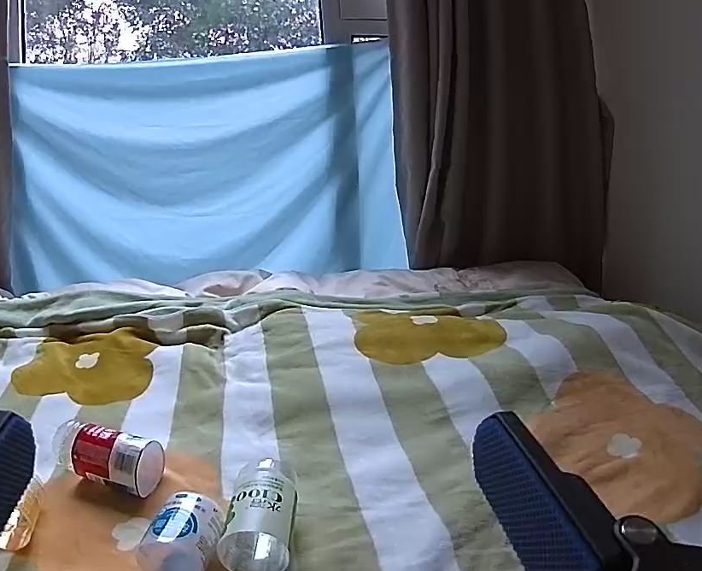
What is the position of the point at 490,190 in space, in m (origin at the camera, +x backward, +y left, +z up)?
(-1.291, -0.361, 0.236)

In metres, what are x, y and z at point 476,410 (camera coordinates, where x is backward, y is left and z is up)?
(-0.658, -0.166, -0.161)

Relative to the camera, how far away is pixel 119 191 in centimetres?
127.1

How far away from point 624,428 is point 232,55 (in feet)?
4.103

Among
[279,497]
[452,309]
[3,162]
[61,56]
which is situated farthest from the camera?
[61,56]

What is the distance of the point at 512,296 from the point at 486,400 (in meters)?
0.463

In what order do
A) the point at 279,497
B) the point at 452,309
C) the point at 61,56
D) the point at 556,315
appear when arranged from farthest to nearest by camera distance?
the point at 61,56 > the point at 452,309 > the point at 556,315 > the point at 279,497

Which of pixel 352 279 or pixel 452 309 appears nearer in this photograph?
pixel 452 309

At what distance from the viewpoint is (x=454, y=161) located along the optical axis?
123.4 cm

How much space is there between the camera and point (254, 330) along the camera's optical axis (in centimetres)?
88.6

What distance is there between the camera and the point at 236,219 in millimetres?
1359

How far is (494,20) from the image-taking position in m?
1.163

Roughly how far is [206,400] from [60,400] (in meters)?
0.221

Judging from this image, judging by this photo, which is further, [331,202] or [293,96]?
[331,202]

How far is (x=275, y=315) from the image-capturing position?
911 millimetres

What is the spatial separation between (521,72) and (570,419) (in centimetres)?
94.8

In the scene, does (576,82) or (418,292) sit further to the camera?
(576,82)

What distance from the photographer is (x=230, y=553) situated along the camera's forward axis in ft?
1.305

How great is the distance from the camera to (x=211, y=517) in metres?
0.418

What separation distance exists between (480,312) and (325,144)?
642mm

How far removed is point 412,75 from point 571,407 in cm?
88.0

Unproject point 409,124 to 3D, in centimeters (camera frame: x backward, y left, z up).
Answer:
(-124.9, -15.3, 39.1)

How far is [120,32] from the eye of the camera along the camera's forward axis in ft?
3.943
